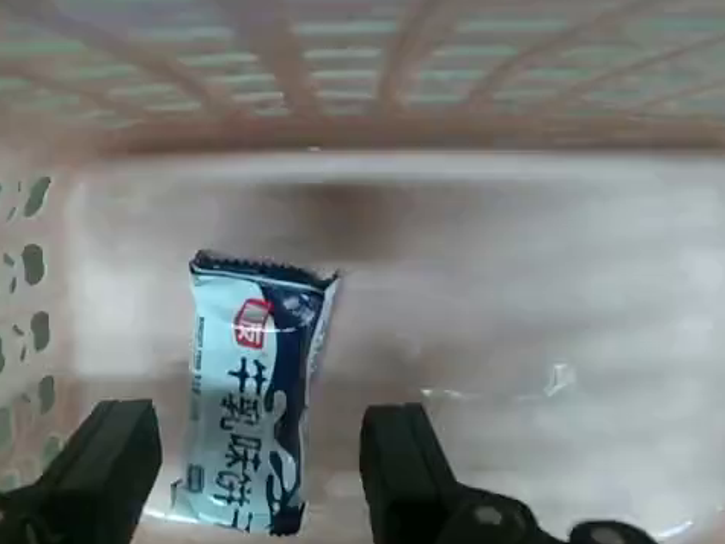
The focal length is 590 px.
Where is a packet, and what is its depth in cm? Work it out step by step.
Pixel: (256, 386)
Endpoints: (226, 525), (265, 263)
Size in the image = sqrt((265 - 226)**2 + (525 - 263)**2) = 265 px
True size ~ 8.8 cm
Depth = focal length * true size / size in the image = 590 * 8.8 / 265 = 19.6 cm
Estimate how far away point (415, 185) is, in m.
0.195
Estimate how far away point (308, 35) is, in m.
0.080
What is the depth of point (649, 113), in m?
0.158
